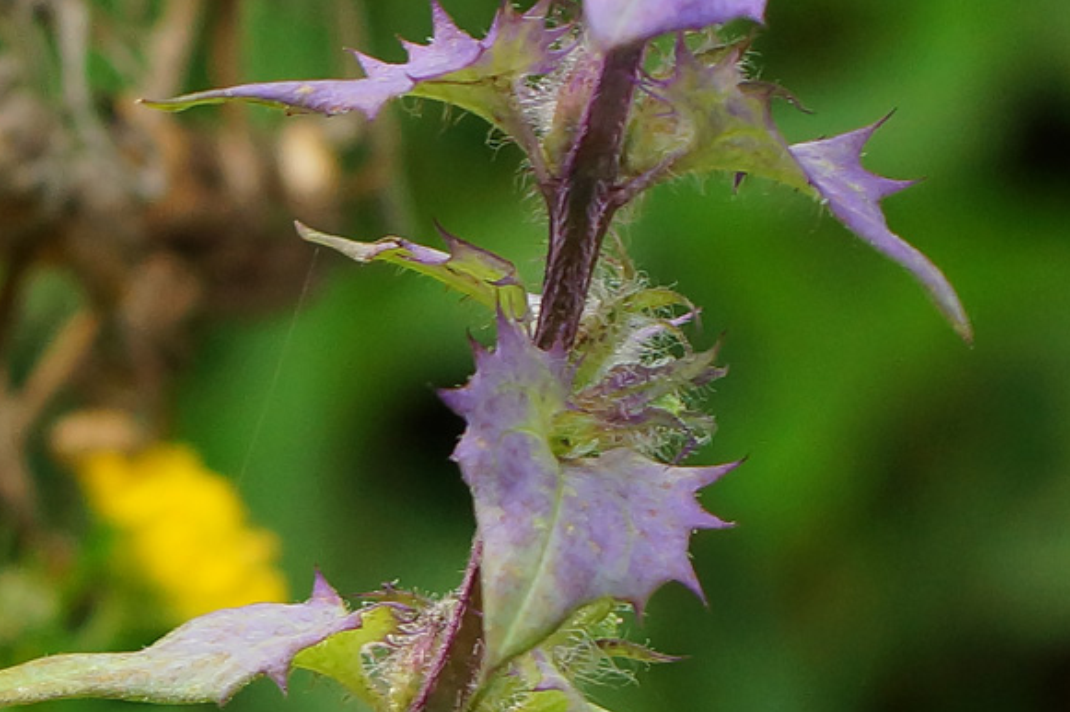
The estimated distance from the violet-tinted bract seen at (161, 665) to the purple bract seen at (560, 501) is 28 mm.
A straight line from the point at (689, 89) to the point at (523, 619) would be 38 mm long.
The camera is separated from the violet-tinted bract seen at (161, 665) by 206 mm.
